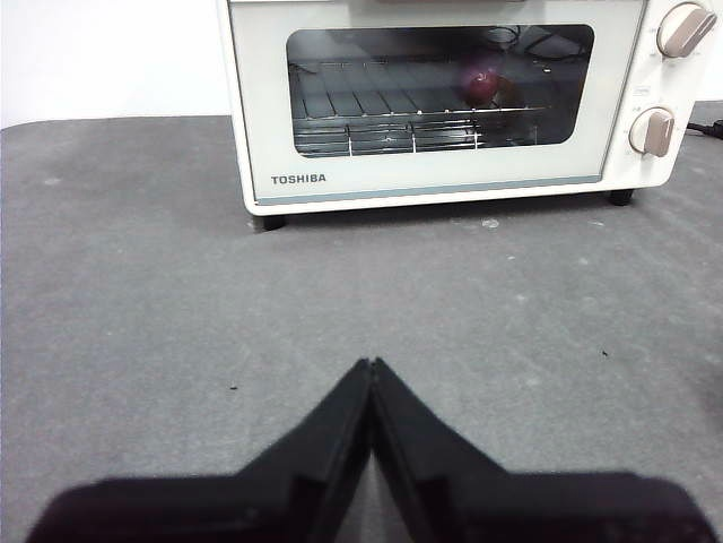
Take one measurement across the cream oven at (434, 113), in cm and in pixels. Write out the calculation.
Actual size ≈ 34.9 cm
Opposite edges: (233, 113), (689, 113)
Apparent size = 689 − 233 = 456 px
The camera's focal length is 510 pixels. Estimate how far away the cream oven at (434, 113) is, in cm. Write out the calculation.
Distance = focal length × actual size / apparent size = 510 × 34.9 / 456 = 39.0 cm
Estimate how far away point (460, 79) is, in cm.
37.6
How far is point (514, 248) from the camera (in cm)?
41.3
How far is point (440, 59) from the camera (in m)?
0.36
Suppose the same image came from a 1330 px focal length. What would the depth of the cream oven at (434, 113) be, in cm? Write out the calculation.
Distance = focal length × actual size / apparent size = 1330 × 34.9 / 456 = 101.8 cm
